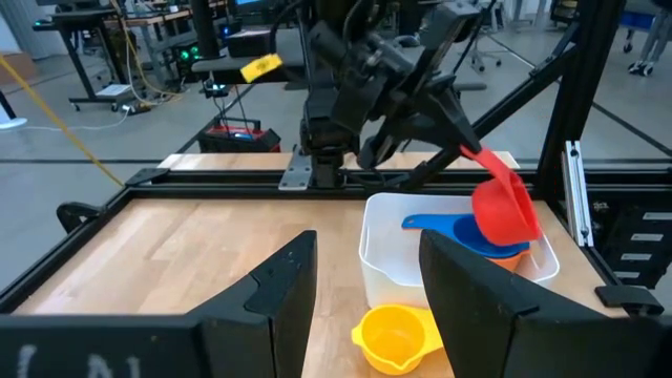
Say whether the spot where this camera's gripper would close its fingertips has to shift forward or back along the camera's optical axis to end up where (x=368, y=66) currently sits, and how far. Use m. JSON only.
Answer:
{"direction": "forward", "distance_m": 0.196}

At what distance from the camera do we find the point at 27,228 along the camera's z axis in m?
2.04

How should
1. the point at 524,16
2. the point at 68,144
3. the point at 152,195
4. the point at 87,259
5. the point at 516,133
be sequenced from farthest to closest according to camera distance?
the point at 524,16 → the point at 68,144 → the point at 516,133 → the point at 152,195 → the point at 87,259

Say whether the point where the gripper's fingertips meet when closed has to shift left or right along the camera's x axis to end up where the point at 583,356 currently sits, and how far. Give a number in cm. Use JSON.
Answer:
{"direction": "right", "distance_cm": 2.2}

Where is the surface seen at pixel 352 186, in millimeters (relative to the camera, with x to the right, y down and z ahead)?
(23, -10, 586)

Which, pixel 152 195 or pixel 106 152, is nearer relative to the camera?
pixel 152 195

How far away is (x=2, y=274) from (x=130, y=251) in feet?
6.12

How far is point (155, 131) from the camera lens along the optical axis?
3.23 metres

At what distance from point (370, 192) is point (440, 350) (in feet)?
0.93

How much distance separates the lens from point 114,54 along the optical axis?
3930 millimetres

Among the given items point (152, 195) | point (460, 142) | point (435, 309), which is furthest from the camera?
point (152, 195)

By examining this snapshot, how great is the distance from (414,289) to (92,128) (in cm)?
406.4

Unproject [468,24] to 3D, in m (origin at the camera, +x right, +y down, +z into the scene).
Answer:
(0.109, -0.141, 0.283)

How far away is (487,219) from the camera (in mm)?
351

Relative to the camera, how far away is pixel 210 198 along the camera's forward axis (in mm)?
605

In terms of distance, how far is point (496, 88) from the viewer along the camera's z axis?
3631 millimetres

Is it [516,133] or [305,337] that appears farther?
[516,133]

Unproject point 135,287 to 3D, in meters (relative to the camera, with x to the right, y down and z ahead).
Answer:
(-0.265, 0.124, 0.440)

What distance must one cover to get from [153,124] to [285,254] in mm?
3861

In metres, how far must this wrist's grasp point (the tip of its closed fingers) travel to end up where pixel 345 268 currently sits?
0.35

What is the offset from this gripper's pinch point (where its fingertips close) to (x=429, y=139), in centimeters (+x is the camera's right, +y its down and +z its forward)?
(7.8, -7.1, 22.1)

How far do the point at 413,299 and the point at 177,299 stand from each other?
0.938ft

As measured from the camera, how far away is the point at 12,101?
416.6 cm

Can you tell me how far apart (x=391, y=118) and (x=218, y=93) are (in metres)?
0.82

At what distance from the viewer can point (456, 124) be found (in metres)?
0.31

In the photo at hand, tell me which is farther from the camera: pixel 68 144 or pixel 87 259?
pixel 68 144

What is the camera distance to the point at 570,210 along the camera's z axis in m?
0.48
